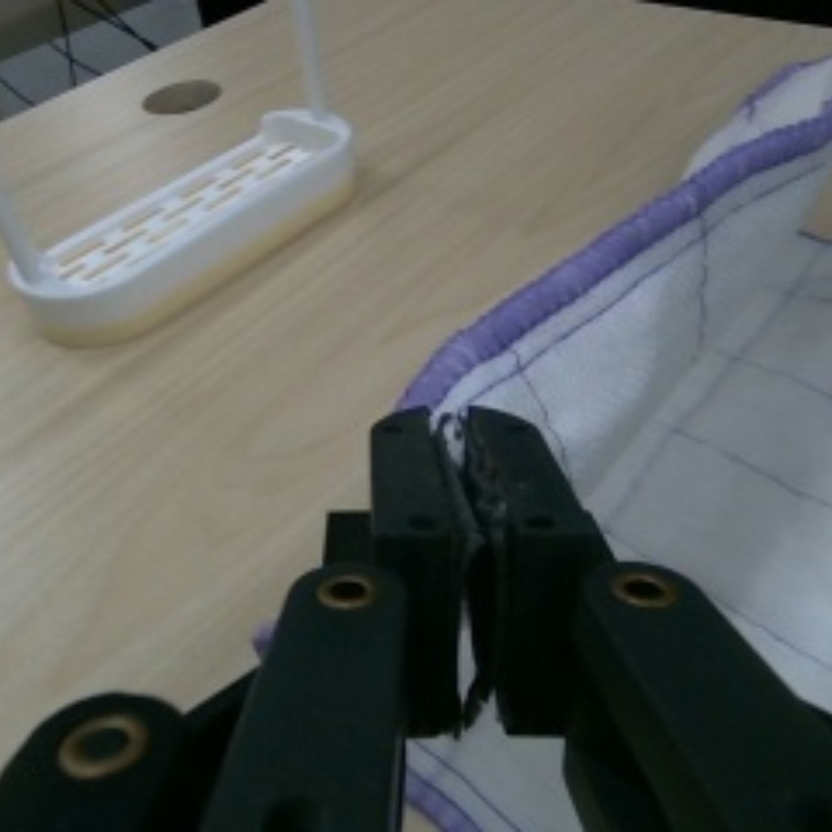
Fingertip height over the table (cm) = 9.2
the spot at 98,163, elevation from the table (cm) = 0.0
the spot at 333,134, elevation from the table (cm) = 2.3
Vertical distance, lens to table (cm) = 17.7
